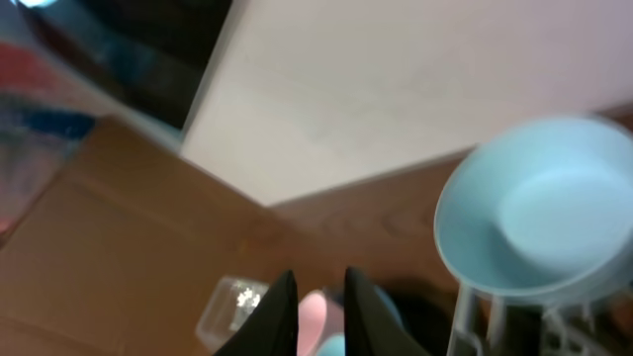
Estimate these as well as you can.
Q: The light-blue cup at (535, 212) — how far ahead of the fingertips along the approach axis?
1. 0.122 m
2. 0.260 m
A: 1
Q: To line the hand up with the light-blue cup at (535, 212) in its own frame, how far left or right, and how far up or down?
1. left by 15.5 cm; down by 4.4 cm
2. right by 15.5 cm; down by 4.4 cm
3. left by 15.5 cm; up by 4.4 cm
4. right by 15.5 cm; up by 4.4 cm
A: 2
